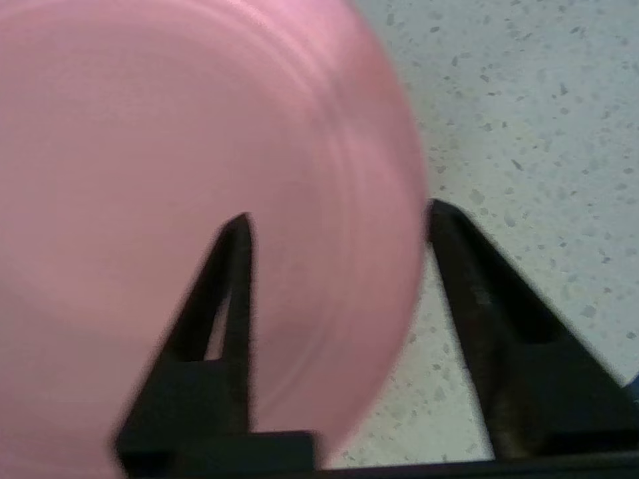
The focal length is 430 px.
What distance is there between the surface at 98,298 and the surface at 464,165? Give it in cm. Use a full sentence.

Measured point to point, the surface at 98,298 and the surface at 464,165 are 13.5 centimeters apart.

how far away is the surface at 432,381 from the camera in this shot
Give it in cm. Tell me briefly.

The surface at 432,381 sits 14.5 centimeters from the camera.

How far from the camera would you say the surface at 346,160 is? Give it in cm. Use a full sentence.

Relative to the camera, the surface at 346,160 sits at a depth of 15.3 centimeters.

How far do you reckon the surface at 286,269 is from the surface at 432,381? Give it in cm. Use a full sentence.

Between the surface at 286,269 and the surface at 432,381, the distance is 6.2 centimeters.

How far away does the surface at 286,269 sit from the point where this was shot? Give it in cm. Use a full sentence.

The distance from the camera to the surface at 286,269 comes out to 15.3 centimeters.

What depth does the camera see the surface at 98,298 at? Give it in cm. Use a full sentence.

In this image, the depth of the surface at 98,298 is roughly 14.8 centimeters.

